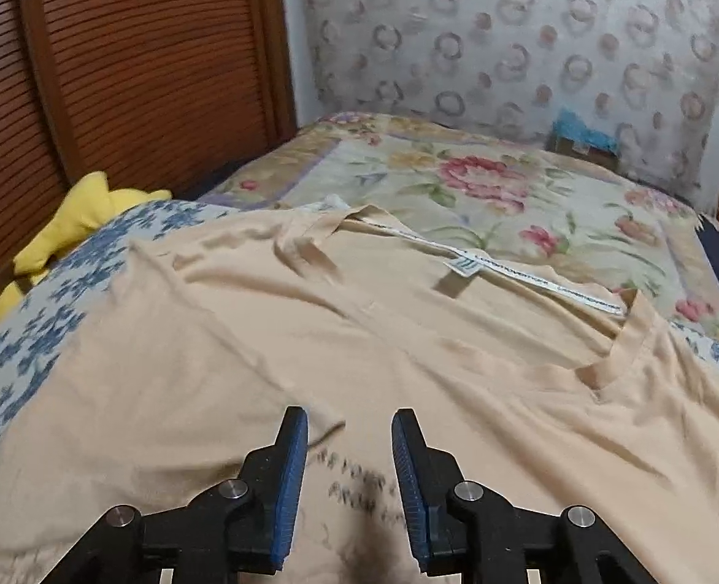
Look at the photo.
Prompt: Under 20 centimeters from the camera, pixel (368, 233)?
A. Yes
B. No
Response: B.

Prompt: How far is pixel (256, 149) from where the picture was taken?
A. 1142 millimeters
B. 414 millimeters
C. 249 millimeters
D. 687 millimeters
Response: A.

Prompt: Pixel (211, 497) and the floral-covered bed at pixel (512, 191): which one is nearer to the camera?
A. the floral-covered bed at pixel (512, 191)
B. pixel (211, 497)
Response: B.

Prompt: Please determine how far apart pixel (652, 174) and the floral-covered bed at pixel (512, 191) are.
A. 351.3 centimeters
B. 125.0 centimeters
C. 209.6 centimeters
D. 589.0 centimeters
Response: B.

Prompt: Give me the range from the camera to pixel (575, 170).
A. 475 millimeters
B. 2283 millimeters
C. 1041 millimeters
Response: C.

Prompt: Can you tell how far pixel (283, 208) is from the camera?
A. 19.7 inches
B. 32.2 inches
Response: B.

